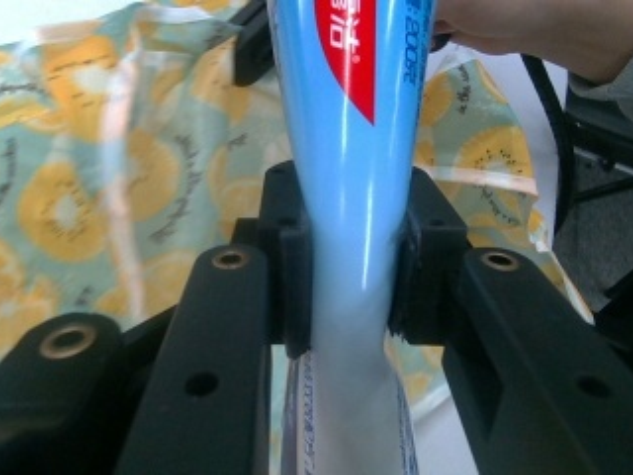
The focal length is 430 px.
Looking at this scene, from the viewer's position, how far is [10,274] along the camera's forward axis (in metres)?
0.236

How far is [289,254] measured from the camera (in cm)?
8.6

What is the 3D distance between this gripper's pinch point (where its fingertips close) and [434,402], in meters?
0.178

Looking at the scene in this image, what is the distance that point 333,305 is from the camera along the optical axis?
3.65 inches

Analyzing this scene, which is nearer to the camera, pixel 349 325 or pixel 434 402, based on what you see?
pixel 349 325

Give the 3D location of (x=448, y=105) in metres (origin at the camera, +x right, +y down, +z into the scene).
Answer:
(0.083, -0.083, 0.272)

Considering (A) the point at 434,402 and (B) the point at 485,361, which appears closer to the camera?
(B) the point at 485,361

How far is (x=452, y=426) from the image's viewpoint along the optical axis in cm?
23.9

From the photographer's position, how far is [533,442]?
5.5cm

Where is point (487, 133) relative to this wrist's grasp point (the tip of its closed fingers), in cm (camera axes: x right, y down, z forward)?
(10.4, -6.1, 16.3)

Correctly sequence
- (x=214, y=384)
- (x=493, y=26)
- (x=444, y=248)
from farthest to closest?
(x=493, y=26)
(x=444, y=248)
(x=214, y=384)

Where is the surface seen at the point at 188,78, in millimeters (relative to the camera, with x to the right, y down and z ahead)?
(-69, -86, 231)

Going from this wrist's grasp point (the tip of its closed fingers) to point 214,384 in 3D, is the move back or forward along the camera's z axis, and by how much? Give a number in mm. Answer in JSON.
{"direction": "back", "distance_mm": 52}

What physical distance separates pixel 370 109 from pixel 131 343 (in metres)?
0.063

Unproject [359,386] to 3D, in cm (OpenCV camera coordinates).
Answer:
(0.9, 3.3, 9.5)

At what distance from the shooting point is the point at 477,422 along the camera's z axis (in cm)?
7.5

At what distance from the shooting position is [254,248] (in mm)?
84

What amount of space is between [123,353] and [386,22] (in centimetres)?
7.7

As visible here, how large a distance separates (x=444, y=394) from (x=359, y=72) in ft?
0.690

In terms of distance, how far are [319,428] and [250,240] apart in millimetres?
45

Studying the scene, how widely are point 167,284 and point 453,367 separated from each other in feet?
0.628

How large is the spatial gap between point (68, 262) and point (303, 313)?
202mm

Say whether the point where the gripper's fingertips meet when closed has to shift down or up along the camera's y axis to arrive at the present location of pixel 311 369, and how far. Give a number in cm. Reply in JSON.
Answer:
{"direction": "down", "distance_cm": 3.4}

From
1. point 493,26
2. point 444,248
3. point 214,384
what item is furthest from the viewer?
point 493,26

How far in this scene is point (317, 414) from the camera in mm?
95

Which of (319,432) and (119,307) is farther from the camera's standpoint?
(119,307)

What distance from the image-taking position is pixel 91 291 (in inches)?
9.54
